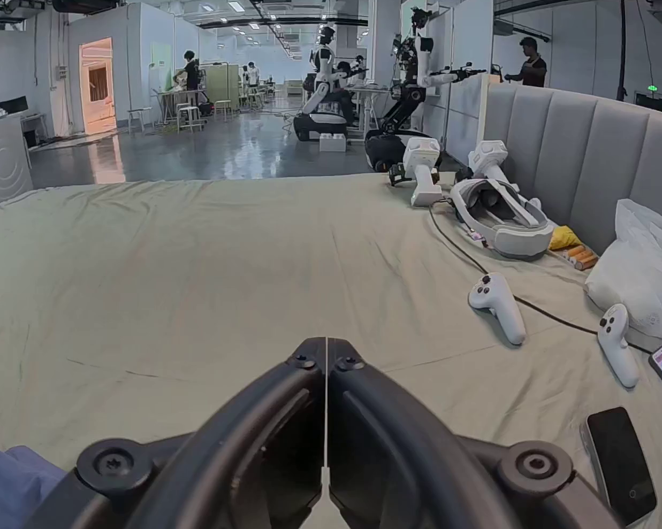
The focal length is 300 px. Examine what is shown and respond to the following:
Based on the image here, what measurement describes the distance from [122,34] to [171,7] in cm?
156.6

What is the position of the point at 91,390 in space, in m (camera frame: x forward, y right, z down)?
(0.284, -0.291, 0.172)

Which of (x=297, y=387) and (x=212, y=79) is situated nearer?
(x=297, y=387)

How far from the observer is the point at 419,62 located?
2015mm

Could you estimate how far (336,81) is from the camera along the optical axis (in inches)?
139.08

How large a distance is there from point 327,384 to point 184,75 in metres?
7.195

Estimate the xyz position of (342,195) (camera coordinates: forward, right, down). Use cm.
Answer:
(84.8, 3.4, -19.6)

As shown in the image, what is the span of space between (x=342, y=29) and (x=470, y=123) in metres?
5.045

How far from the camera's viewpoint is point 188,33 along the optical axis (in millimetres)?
5187

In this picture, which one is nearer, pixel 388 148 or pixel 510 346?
pixel 510 346

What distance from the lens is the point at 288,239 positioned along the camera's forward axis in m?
0.626

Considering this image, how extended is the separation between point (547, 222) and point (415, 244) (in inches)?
11.91

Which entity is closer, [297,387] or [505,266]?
[297,387]

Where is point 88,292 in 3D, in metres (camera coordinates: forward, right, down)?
(0.429, -0.426, 0.070)

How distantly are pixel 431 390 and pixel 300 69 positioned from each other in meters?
7.053

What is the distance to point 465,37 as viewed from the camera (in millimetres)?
2194

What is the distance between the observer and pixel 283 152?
337.6 centimetres

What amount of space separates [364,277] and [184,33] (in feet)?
25.740

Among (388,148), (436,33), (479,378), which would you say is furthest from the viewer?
(436,33)

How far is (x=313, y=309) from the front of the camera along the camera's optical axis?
0.452m

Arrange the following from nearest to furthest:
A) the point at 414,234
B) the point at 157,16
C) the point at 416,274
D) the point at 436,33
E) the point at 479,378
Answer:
1. the point at 479,378
2. the point at 416,274
3. the point at 414,234
4. the point at 436,33
5. the point at 157,16

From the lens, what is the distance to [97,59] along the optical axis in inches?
176.65

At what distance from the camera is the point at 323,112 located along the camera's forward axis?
12.192ft
